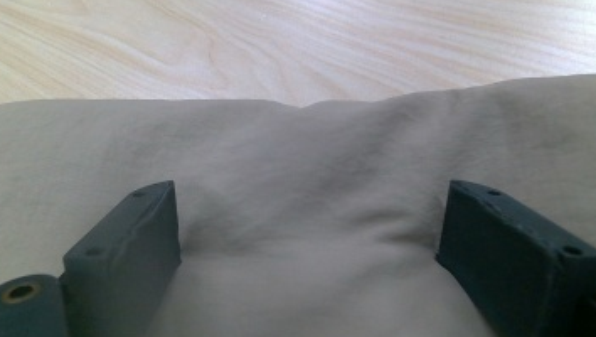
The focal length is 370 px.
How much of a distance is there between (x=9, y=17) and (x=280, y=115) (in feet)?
0.616

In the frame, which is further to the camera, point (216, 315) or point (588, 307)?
point (216, 315)

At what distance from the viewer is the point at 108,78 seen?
6.74 inches

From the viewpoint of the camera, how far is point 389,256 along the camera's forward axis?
0.093 m

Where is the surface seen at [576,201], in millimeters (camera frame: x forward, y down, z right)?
(109, 10, 80)

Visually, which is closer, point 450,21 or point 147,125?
point 147,125

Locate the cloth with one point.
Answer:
(324,258)

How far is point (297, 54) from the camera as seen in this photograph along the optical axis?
171 millimetres

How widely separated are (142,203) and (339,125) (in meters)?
0.062

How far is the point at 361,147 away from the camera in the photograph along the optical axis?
0.358ft

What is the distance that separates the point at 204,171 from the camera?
0.366 ft

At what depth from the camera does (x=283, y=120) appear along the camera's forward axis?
0.395 feet

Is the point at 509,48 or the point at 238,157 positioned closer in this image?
the point at 238,157

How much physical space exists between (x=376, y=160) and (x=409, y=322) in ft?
0.144

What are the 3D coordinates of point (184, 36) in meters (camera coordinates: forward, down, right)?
(0.182, -0.066, -0.057)

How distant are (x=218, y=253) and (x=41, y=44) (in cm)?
17.0

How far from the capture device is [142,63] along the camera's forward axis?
0.573ft

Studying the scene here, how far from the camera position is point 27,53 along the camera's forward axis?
0.184 m
